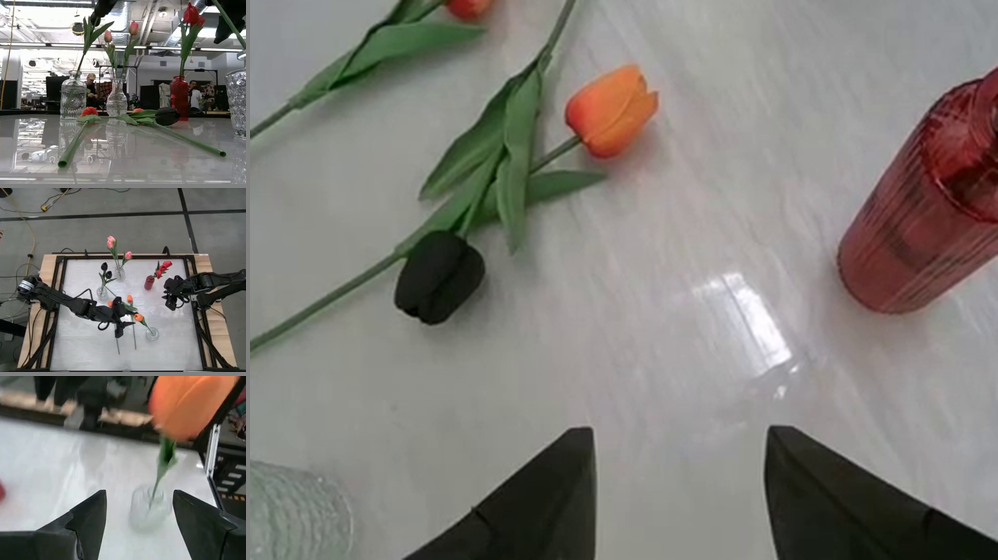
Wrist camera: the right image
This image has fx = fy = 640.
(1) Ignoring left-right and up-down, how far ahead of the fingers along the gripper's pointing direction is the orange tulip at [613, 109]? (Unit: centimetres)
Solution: It's 23.1 cm.
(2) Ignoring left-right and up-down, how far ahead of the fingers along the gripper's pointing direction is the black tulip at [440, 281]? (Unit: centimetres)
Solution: It's 18.8 cm.
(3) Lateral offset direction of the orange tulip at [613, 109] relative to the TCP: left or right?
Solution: For the orange tulip at [613, 109], it's left.
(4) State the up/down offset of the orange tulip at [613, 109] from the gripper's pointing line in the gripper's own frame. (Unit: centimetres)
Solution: 5.6 cm up in the wrist view.
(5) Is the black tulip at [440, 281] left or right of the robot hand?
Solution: From what I can see, left.
